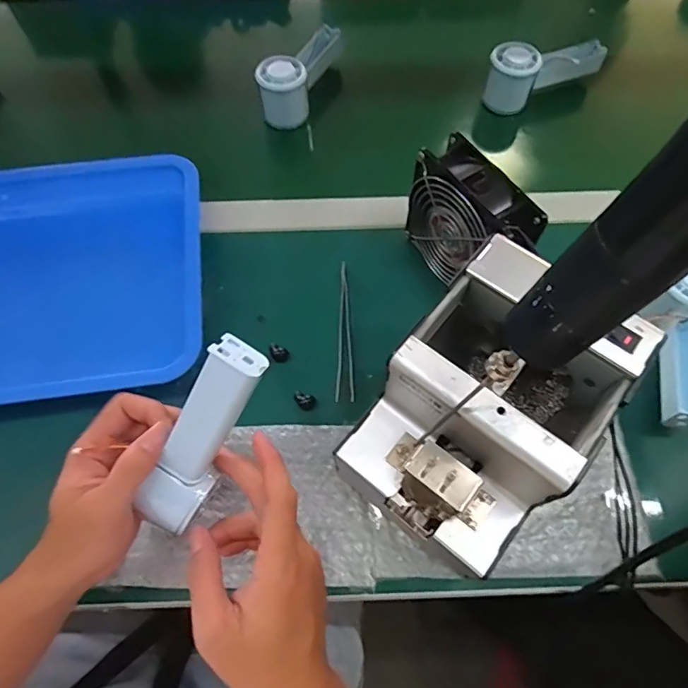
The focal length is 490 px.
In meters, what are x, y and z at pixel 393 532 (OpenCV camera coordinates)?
(0.040, 0.150, 0.391)

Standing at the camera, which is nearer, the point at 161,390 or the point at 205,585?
the point at 205,585

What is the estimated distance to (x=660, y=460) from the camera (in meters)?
0.42

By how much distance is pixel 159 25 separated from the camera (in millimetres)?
909

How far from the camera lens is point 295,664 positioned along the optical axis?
284mm

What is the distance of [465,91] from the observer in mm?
864

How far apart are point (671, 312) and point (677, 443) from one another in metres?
0.11

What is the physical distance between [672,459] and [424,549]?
0.23m

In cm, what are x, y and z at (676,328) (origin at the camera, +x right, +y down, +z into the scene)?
(29.1, -1.3, 43.1)

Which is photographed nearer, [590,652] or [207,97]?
[590,652]

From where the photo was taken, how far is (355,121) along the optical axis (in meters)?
0.73

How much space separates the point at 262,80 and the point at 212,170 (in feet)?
2.45

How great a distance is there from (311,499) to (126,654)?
11.93 inches

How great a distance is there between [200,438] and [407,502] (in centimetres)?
14.3

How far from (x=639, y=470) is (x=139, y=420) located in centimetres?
40.7

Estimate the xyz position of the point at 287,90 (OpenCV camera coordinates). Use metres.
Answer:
(-0.064, -0.289, 0.562)

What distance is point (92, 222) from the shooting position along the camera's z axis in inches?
22.72

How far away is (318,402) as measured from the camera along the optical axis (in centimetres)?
43.2

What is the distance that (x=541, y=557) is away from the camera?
1.241 ft

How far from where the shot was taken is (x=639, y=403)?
440 millimetres

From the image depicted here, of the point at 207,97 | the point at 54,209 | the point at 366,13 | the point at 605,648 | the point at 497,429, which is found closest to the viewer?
the point at 497,429

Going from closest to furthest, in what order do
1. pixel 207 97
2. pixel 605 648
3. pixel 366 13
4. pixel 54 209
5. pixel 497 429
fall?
pixel 497 429 → pixel 605 648 → pixel 54 209 → pixel 366 13 → pixel 207 97

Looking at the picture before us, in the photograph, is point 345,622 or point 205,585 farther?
point 345,622
